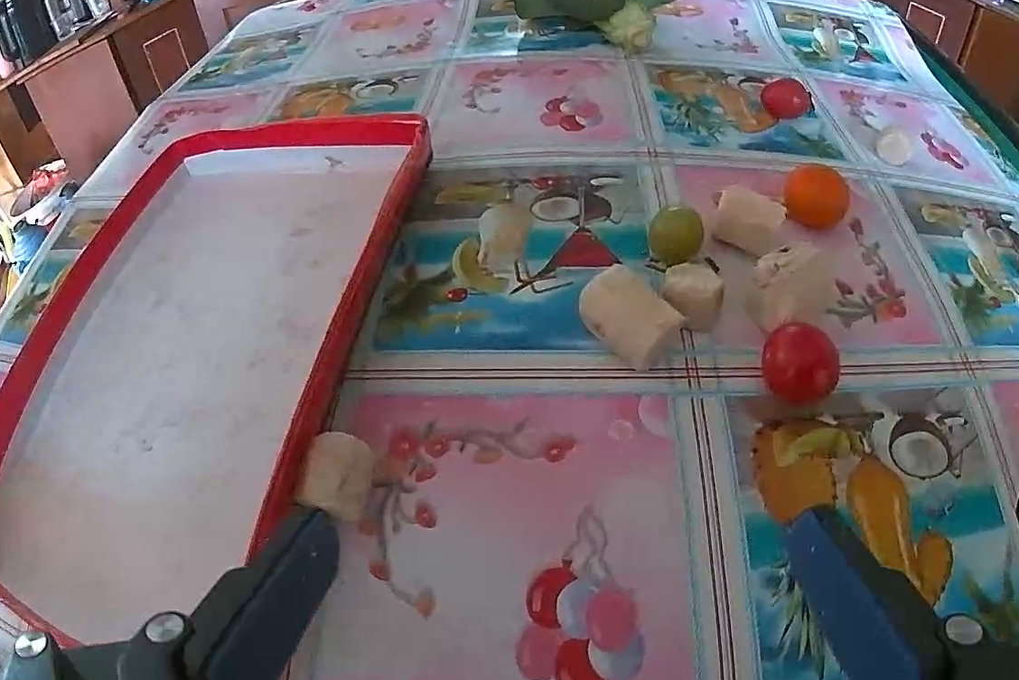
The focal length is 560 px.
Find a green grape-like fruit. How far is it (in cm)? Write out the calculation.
Position in the image: (674, 232)
Edge pixels: (647, 237), (705, 237)
Span in the image = 705 - 647 = 58 px
True span ≈ 2.6 cm
Depth = focal length * true span / span in the image = 560 * 2.6 / 58 = 25.1 cm
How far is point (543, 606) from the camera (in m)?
0.162
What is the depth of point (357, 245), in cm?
25.5
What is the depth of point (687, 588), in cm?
16.4
